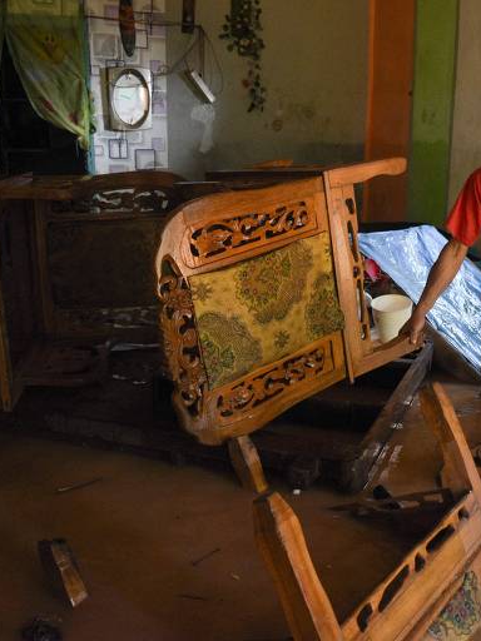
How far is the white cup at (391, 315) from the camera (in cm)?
464.8
